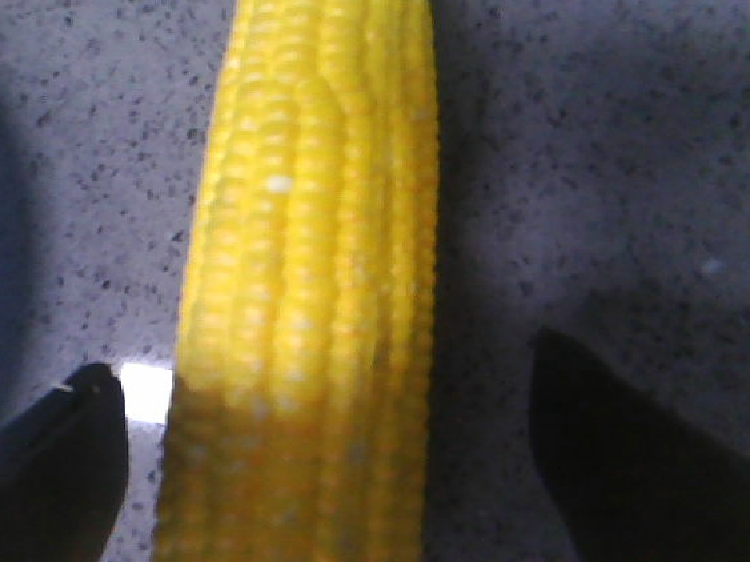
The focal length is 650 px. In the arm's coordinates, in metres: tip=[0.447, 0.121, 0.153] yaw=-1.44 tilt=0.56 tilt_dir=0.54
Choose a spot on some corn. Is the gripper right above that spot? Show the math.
Corn: pixel (295, 441)
Going straight down, the gripper lands at: (336, 406)
Offset right in the picture: about -0.003 m
Offset up in the picture: about -0.004 m
Picture right, in the arm's axes = (cos(yaw), sin(yaw)) = (cos(-1.44), sin(-1.44)) = (0.130, -0.991)
Picture up, in the arm's axes = (-sin(yaw), cos(yaw)) = (0.991, 0.130)
Move = offset right * picture right + offset up * picture up = -0.003 * (0.130, -0.991) + (-0.004) * (0.991, 0.130) = (-0.004, 0.002) m
Goal = tip + move = (0.447, 0.121) + (-0.004, 0.002) = (0.443, 0.123) m
Distance to move = sqrt((-0.004)^2 + 0.002^2) = 0.004 m
Lined up (within 0.02 m)? 0.004 < 0.02, so yes
